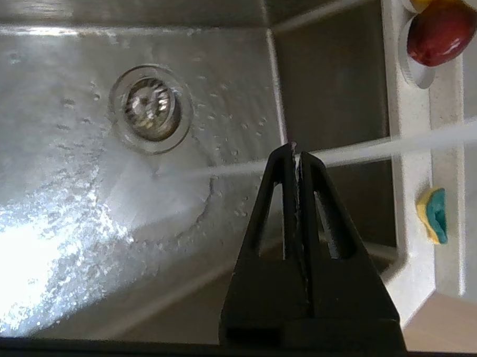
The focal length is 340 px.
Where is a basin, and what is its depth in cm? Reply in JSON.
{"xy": [27, 136], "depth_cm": 35.5}
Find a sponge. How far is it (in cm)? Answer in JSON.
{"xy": [435, 216], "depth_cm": 54.7}
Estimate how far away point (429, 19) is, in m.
0.446
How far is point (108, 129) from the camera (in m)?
0.416
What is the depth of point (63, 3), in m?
0.323
